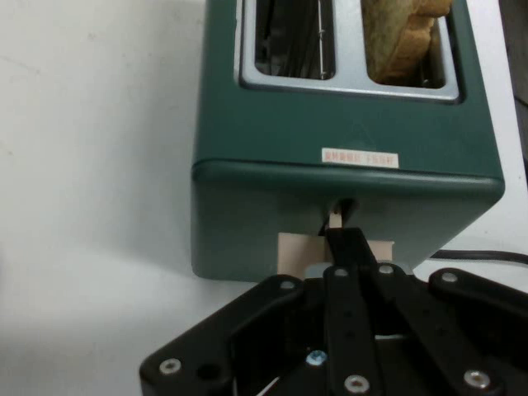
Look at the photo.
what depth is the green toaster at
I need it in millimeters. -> 195
